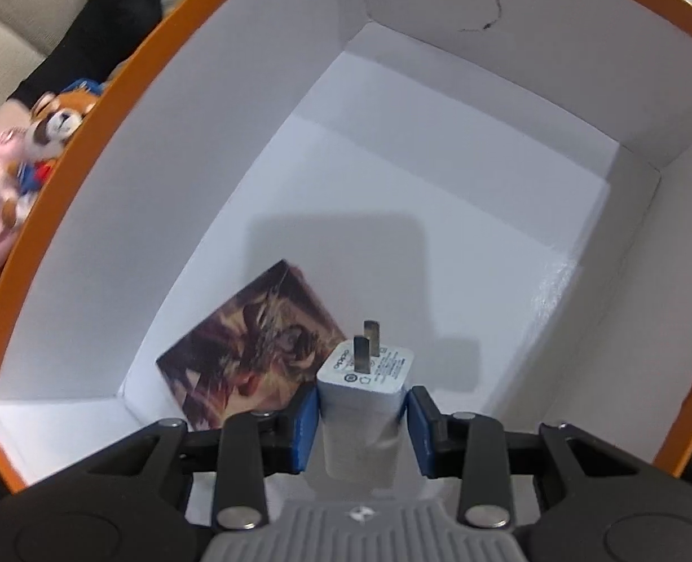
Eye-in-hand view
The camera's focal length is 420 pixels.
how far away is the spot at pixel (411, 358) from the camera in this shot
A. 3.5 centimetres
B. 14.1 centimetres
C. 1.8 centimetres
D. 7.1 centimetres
B

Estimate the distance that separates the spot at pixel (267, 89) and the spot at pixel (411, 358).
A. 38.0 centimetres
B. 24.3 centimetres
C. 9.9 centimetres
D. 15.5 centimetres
D

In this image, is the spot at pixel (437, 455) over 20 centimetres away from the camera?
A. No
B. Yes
A

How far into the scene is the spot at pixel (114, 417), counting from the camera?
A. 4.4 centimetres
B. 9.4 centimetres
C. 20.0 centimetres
C

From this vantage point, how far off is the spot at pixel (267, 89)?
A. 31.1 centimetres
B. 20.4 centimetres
B

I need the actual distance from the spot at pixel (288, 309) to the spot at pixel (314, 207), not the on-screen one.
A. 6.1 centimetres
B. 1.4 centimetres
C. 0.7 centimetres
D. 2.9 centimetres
A

